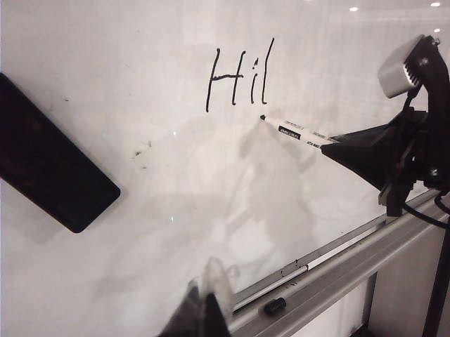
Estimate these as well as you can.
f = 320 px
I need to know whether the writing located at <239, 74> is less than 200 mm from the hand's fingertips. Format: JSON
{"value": false}
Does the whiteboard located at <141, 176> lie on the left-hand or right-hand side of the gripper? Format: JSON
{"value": "left"}
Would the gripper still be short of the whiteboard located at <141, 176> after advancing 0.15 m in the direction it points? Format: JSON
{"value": true}
